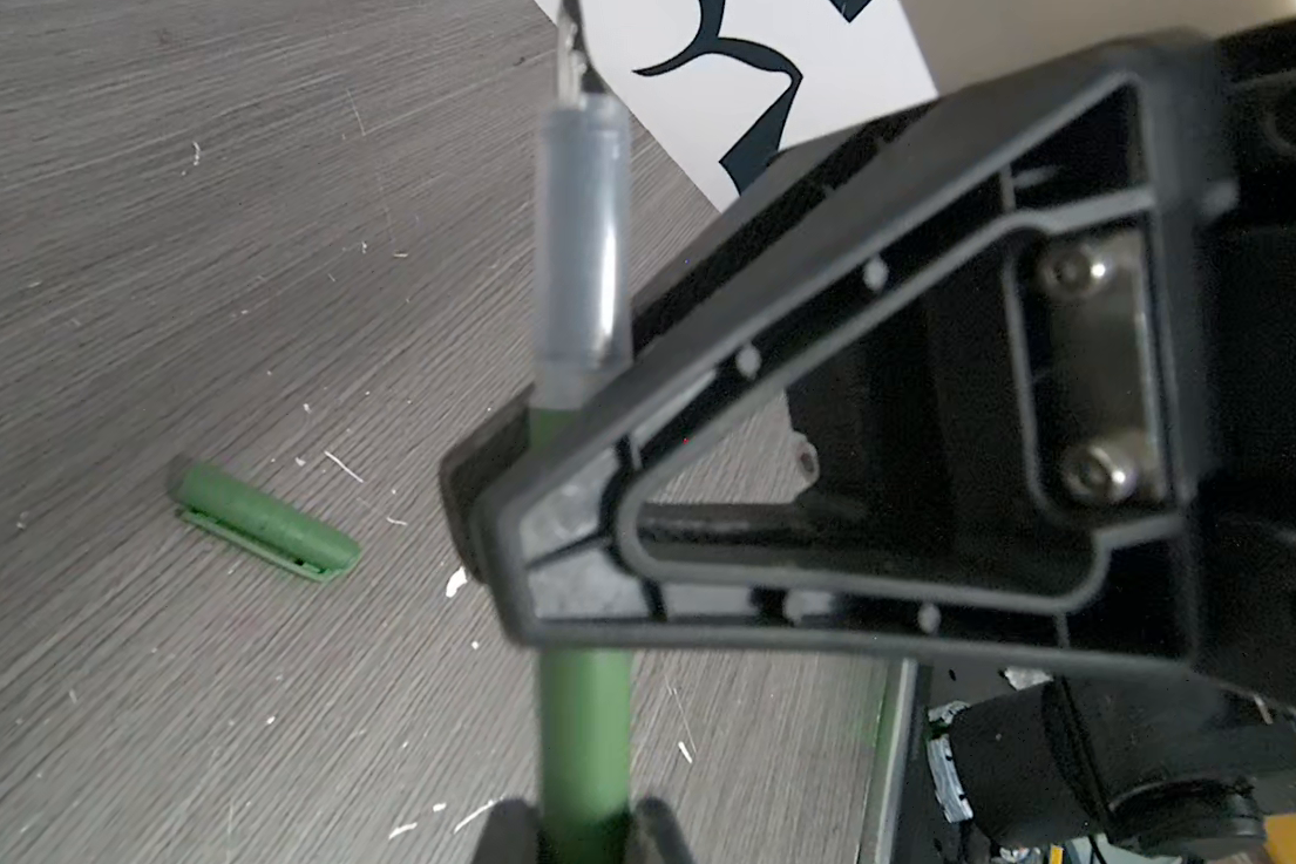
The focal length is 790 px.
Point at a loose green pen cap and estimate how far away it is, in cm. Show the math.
Location: (262, 531)
Opposite edges: (170, 476), (347, 570)
Apparent span = sqrt((347 - 170)^2 + (570 - 476)^2) = 200 px
Physical span: about 6.2 cm
Distance from the camera = focal length * physical span / apparent span = 790 * 6.2 / 200 = 24.5 cm
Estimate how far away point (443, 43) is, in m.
0.481
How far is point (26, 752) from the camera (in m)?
0.194
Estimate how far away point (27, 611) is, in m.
0.209
